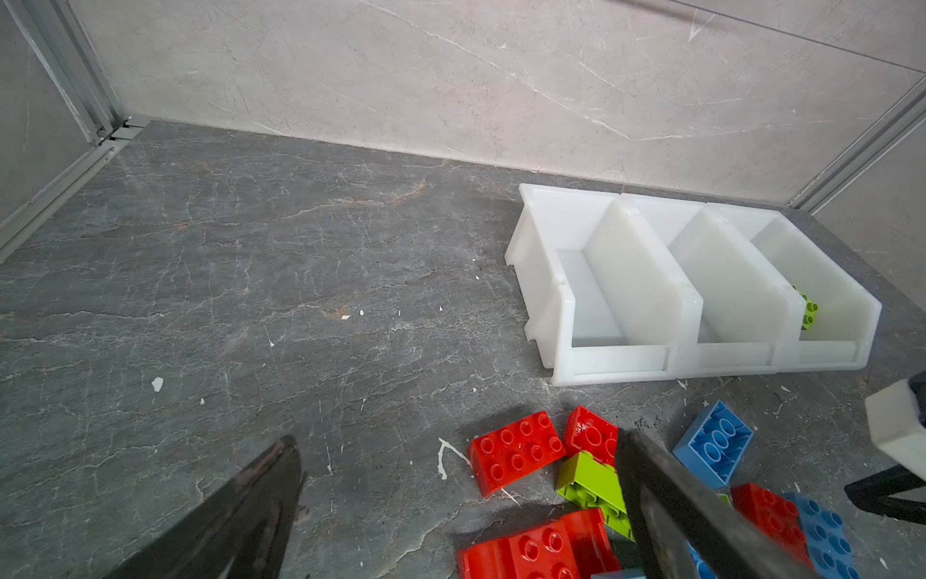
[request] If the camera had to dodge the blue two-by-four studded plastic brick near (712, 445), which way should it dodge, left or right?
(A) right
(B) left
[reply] B
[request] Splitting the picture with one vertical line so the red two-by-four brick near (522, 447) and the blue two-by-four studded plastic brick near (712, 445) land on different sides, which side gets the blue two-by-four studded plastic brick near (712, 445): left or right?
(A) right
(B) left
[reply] A
